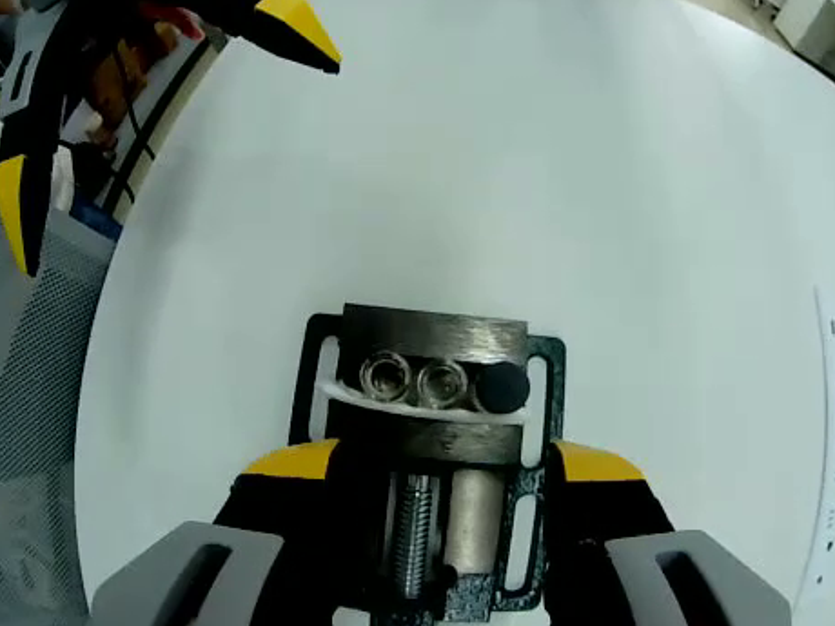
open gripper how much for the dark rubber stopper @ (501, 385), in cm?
1.9cm
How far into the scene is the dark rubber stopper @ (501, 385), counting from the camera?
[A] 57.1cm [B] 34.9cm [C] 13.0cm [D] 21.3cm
C
